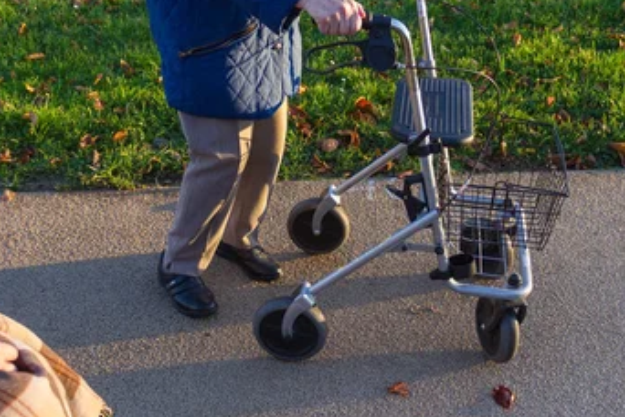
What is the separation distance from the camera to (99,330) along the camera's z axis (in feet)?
11.6

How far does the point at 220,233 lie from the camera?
3539 mm

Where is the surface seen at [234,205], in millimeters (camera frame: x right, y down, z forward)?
(-309, -11, 3739)

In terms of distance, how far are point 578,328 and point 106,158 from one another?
235 cm

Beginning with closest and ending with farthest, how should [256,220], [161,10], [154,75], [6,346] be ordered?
1. [6,346]
2. [161,10]
3. [256,220]
4. [154,75]

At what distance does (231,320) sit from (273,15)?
52.2 inches

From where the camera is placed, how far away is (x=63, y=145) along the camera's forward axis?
4.67m

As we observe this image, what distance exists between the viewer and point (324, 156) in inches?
183

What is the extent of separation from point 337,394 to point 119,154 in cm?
191

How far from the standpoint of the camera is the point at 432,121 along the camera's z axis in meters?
3.13

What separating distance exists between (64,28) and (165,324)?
299cm

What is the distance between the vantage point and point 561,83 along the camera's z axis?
5.24 metres

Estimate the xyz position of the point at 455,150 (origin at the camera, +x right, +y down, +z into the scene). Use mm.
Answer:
(710, -285, 4665)

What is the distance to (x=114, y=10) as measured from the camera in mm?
6159

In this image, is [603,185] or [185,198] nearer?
[185,198]

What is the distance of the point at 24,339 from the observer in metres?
2.33

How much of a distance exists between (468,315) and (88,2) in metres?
3.80

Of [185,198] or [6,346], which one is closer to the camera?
[6,346]

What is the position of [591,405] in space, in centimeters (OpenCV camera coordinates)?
(93, 66, 316)

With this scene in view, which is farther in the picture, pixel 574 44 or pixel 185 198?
pixel 574 44

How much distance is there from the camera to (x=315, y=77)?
528cm

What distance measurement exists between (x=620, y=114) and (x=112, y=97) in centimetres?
268

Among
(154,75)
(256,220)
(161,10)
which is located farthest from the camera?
(154,75)
